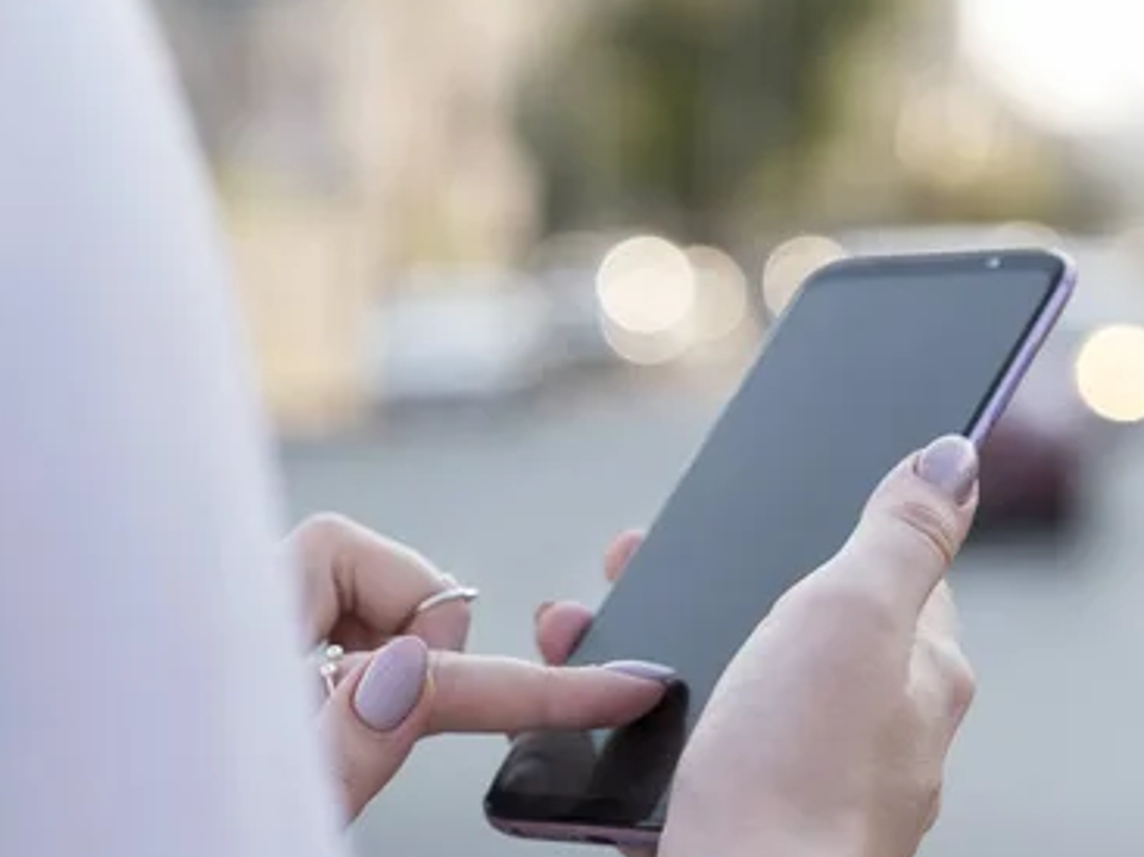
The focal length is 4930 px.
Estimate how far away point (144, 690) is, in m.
0.805
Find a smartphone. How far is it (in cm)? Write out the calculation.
Position in the image: (783, 506)
Edges: (515, 830), (1014, 250)
Size in the image = sqrt((1014 - 515)**2 + (830 - 250)**2) = 765 px
Actual size ~ 14.5 cm
Distance = focal length * actual size / size in the image = 4930 * 14.5 / 765 = 93.4 cm
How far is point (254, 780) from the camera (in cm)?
80.6
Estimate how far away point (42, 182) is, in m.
0.804
